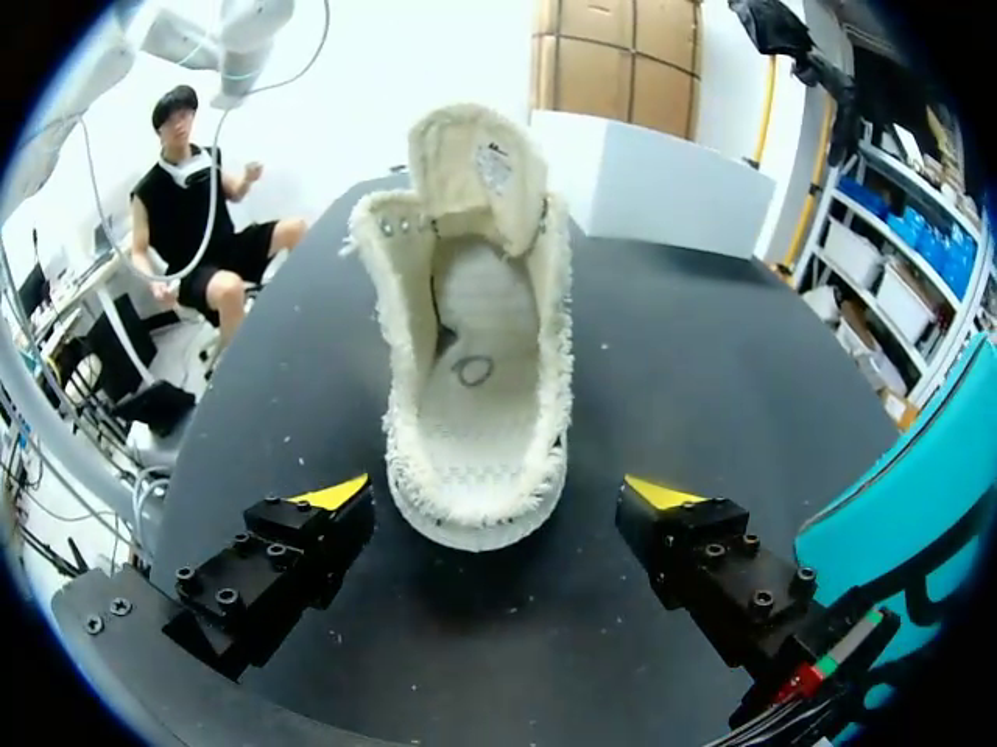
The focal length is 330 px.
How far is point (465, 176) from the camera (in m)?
0.159
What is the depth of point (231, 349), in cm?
20.2
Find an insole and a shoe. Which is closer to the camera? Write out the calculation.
Insole: at (479, 396), depth ≈ 16.7 cm
Shoe: at (465, 252), depth ≈ 18.8 cm
Comparison: 16.7 < 18.8
Closer: insole
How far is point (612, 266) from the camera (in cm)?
30.2
